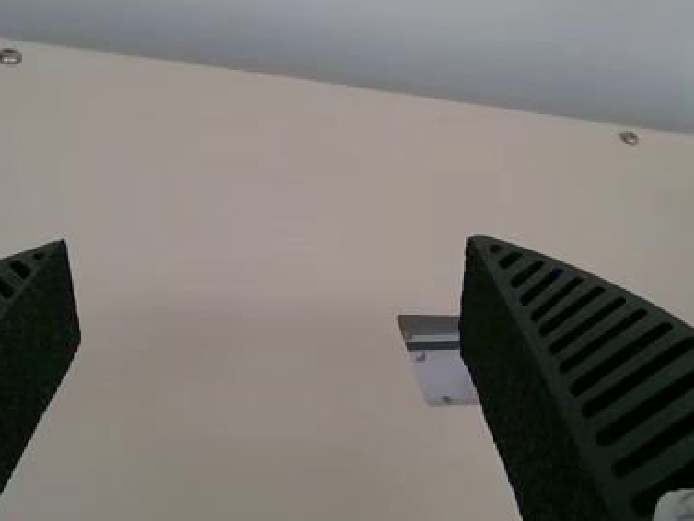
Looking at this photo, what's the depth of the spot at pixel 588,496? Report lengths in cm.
8.3 cm.

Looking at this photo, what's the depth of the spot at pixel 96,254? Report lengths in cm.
32.3 cm.

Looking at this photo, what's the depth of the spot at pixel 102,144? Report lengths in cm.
37.4 cm.

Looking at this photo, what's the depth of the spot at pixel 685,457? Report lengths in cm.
8.3 cm.

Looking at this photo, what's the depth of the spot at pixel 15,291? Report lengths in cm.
11.2 cm.

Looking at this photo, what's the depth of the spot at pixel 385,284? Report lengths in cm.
36.8 cm.

